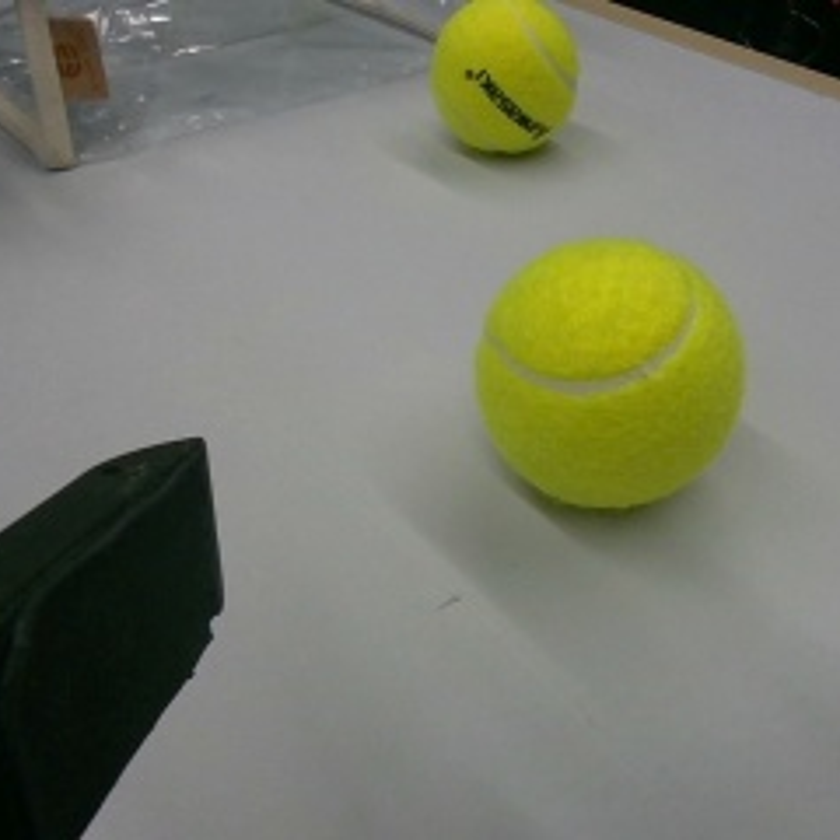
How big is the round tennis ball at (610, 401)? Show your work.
Real size ≈ 6.1 cm
Edge pixels: (610, 239), (610, 505)
Size in pixels = 505 - 239 = 266 px
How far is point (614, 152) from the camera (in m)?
0.367
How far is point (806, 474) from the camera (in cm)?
21.8
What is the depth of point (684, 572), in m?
0.191
